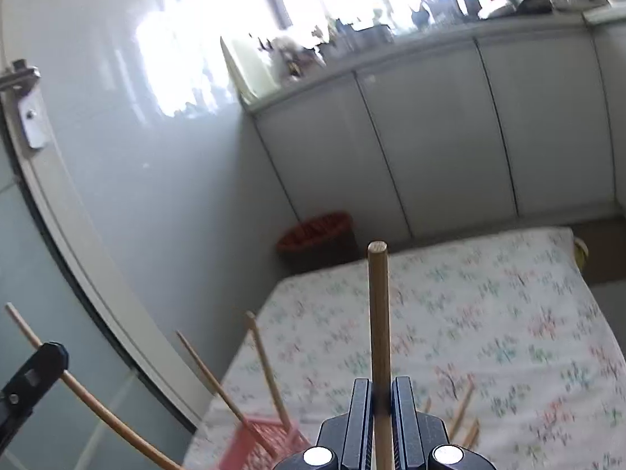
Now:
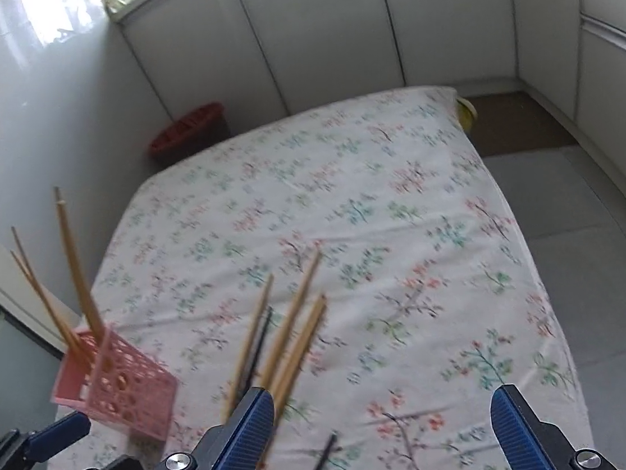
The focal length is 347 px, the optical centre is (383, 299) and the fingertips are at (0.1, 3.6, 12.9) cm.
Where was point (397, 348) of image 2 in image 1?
[536, 467]
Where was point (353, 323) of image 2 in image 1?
[502, 446]
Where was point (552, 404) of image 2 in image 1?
out of view
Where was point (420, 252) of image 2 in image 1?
[555, 391]
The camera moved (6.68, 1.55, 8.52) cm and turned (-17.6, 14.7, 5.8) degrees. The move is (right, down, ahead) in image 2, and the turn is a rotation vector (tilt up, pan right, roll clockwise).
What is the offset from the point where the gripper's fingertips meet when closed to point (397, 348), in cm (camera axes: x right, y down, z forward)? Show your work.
Match in image 1: (536, 467)
Lens distortion: too large to triangulate
Depth by eye: about 26.1 cm
Right of the camera = (x - centre x) * depth / focal length = (397 - 383) * 26.1 / 347 = 1.1 cm
Down from the camera = (y - centre y) * depth / focal length = (348 - 299) * 26.1 / 347 = 3.7 cm
From the fingertips = (right, down, depth) - fingertips = (1.1, 3.7, 26.1) - (0.1, 3.6, 12.9) = (1.0, 0.1, 13.2) cm
Between the fingers? no
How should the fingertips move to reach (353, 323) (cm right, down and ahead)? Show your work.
Match in image 1: (502, 446)
Lens distortion: too large to triangulate
Depth by eye: about 28.2 cm
Right of the camera = (x - centre x) * depth / focal length = (353 - 383) * 28.2 / 347 = -2.4 cm
Down from the camera = (y - centre y) * depth / focal length = (323 - 299) * 28.2 / 347 = 2.0 cm
From the fingertips = (right, down, depth) - fingertips = (-2.4, 2.0, 28.2) - (0.1, 3.6, 12.9) = (-2.5, -1.6, 15.3) cm
Between the fingers? no
